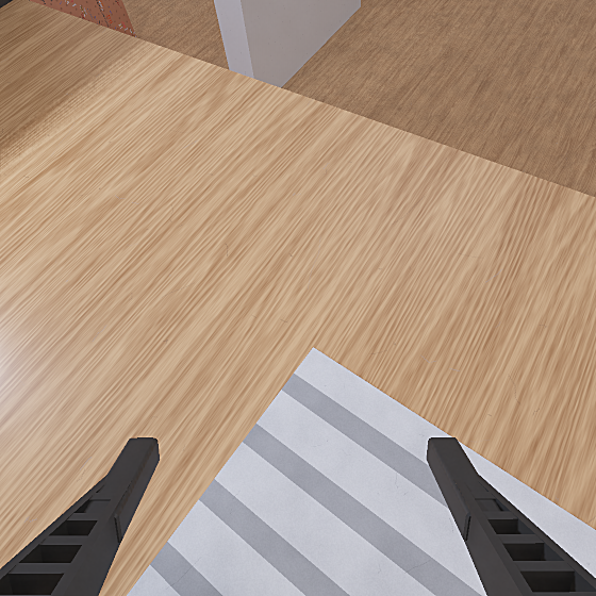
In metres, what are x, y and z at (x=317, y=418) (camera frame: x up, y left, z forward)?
(-0.079, -0.013, 0.274)

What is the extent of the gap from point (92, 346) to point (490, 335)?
0.948 ft

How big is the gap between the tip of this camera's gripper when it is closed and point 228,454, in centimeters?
16.1

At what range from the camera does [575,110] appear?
1.369 metres

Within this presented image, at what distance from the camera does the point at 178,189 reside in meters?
0.384

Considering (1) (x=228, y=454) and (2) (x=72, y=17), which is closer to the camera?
(1) (x=228, y=454)

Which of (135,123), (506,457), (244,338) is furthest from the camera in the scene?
(135,123)

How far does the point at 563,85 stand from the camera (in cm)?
143.0

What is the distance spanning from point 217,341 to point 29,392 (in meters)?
0.137

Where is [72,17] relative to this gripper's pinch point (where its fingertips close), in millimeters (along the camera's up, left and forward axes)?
(410, 292, 422)

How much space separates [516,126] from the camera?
53.28 inches

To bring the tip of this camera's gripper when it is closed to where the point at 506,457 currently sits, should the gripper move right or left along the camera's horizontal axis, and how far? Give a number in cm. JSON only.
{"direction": "right", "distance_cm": 12.8}

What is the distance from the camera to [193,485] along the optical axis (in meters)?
0.261

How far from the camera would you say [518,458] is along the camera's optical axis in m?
0.255

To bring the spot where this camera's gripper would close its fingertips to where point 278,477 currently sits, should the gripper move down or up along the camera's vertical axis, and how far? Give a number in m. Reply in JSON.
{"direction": "down", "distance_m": 0.066}

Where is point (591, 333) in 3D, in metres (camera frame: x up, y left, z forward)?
(-0.025, -0.202, 0.290)

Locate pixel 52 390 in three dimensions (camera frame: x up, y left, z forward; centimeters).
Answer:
(-6.5, 17.4, 29.8)

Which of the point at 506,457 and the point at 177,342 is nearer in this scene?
the point at 506,457

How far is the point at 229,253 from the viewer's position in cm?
34.5

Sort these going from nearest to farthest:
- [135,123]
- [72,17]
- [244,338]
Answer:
[244,338] → [135,123] → [72,17]

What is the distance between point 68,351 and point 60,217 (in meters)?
0.137

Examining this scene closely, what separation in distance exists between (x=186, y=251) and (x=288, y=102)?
0.201 metres

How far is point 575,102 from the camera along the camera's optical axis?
138.6 centimetres

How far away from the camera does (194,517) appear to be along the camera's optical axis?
25.1 centimetres

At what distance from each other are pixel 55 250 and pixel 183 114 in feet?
0.623

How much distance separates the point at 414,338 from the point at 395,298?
0.034 m

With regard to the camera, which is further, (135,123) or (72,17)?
(72,17)
